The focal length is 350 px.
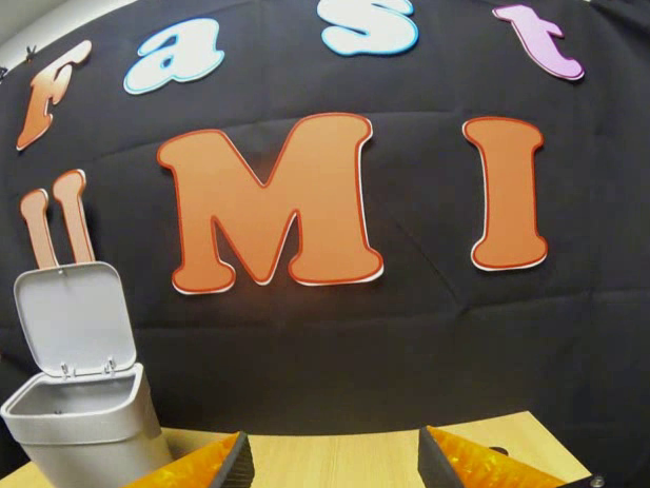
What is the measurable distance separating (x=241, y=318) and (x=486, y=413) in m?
0.594

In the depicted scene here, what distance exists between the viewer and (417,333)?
61.4cm

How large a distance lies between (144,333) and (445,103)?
0.781 metres

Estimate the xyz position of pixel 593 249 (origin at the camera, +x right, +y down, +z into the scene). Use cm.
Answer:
(62.4, -1.3, 61.7)

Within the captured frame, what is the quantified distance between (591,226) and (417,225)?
1.469 feet

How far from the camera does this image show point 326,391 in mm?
606

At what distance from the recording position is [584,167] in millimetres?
610

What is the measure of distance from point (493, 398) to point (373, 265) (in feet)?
1.481

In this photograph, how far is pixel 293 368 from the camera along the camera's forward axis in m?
0.600

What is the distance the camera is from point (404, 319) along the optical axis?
0.611m

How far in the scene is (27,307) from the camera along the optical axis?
0.417 m

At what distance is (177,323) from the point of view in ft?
1.927

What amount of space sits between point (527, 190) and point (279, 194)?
0.486m

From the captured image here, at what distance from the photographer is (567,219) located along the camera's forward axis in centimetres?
61.4

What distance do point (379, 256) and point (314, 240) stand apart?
0.120 metres

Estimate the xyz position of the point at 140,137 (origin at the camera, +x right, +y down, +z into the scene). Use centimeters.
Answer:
(-35.0, -24.6, 56.5)

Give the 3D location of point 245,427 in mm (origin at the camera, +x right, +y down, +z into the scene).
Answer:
(-167, 428, 604)

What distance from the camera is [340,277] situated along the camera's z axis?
595mm
